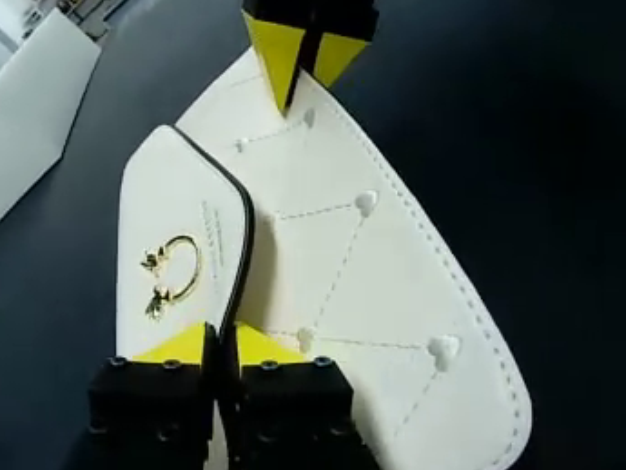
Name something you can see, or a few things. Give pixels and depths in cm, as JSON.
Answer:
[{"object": "bag", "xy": [383, 287], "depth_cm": 10.3}, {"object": "gold clasp", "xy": [169, 271], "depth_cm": 15.2}]

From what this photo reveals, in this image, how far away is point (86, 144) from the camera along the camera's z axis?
41.2 centimetres

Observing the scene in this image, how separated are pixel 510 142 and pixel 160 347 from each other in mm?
164

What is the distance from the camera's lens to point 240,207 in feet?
0.458

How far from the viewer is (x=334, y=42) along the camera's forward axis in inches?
5.70

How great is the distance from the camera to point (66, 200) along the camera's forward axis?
36.2cm

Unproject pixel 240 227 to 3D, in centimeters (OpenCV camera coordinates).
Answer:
(-2.6, -0.3, 13.5)

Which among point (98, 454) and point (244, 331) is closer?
point (98, 454)

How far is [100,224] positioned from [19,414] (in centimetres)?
18.8

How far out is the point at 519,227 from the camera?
0.141 meters

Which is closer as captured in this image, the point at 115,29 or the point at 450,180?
the point at 450,180

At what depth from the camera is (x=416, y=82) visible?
0.202 metres

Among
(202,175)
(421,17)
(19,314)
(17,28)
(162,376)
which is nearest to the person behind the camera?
(162,376)

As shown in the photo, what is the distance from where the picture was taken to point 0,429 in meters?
0.225

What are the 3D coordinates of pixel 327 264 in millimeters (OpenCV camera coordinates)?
(5, 9, 119)

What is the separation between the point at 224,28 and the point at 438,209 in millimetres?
331

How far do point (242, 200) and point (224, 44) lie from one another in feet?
0.910

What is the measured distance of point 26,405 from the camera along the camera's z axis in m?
0.225
